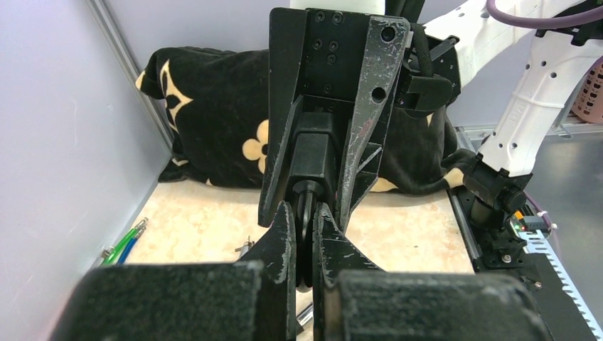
In this image, the depth of the surface at (x=38, y=94) is roughly 539 millimetres.
The offset in depth of the surface at (x=164, y=23) relative to the surface at (x=289, y=72) is 519 millimetres.
For the surface at (x=106, y=79) versus the surface at (x=475, y=203), closer to the camera is the surface at (x=475, y=203).
From where the picture was taken, the surface at (x=221, y=72) is about 616 millimetres away.
The surface at (x=121, y=241) lies at roughly 651 millimetres from the camera.
Measured point to point, the surface at (x=106, y=79) and the surface at (x=121, y=241) are 366 millimetres apart.
The direct distance between the surface at (x=164, y=23) and the surface at (x=38, y=94) works out to 294 millimetres.
